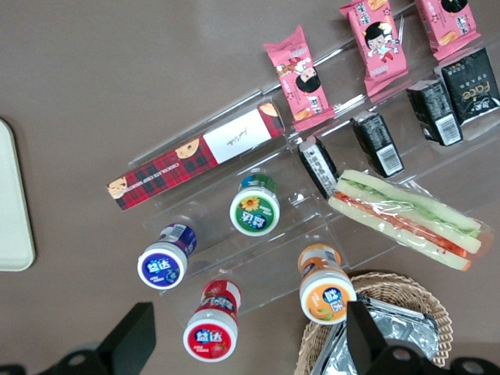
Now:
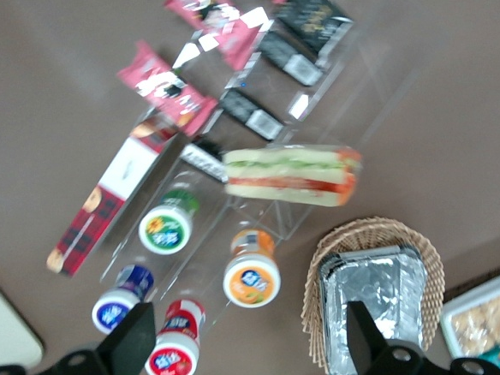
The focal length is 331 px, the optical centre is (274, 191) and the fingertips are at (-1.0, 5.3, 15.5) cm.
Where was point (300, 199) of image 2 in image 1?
[415, 246]
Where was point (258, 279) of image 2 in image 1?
[337, 299]
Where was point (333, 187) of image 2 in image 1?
[460, 251]
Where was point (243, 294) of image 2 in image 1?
[316, 307]
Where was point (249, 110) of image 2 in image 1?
[385, 141]
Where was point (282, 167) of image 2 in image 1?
[408, 209]
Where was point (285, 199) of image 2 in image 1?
[396, 237]
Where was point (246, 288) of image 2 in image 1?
[321, 303]
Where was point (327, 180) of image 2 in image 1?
[456, 243]
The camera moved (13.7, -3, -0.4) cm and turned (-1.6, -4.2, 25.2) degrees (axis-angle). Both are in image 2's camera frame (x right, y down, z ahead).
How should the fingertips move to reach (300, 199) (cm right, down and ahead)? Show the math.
In image 1: (415, 246)
Lens distortion: small
Without the rotation = (415, 246) rotated by (1.6, 4.2, -25.2) degrees = (452, 166)
Parallax in x = 452 - 300 = 152 px
Pixels from centre = 452 - 274 = 178 px
Depth = (focal length * move right - pixels from centre * move ahead) / parallax = (331 * 13.7 - 178 * (-0.4)) / 152 = (4534.7 - (-71.2)) / 152 = 4605.9 / 152 = 30.3 cm
Right of the camera = (x - centre x) * depth / focal length = (300 - 274) * 30.3 / 331 = 2.4 cm
Down from the camera = (y - centre y) * depth / focal length = (199 - 191) * 30.3 / 331 = 0.7 cm
Offset = (right, down, depth) - fingertips = (2.4, 0.7, 30.3) - (-1.0, 5.3, 15.5) = (3.4, -4.6, 14.8) cm
If I closed now, would that point be between the fingertips? no
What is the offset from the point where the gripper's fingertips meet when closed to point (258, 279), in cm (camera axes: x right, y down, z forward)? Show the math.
In image 1: (337, 299)
Lens distortion: small
Without the rotation = (337, 299) rotated by (1.6, 4.2, -25.2) degrees = (400, 249)
Parallax in x = 400 - 258 = 142 px
Pixels from centre = 400 - 274 = 126 px
Depth = (focal length * move right - pixels from centre * move ahead) / parallax = (331 * 13.7 - 126 * (-0.4)) / 142 = (4534.7 - (-50.4)) / 142 = 4585.1 / 142 = 32.3 cm
Right of the camera = (x - centre x) * depth / focal length = (258 - 274) * 32.3 / 331 = -1.6 cm
Down from the camera = (y - centre y) * depth / focal length = (279 - 191) * 32.3 / 331 = 8.6 cm
Offset = (right, down, depth) - fingertips = (-1.6, 8.6, 32.3) - (-1.0, 5.3, 15.5) = (-0.6, 3.3, 16.8) cm
If I closed now, would that point be between the fingertips? no
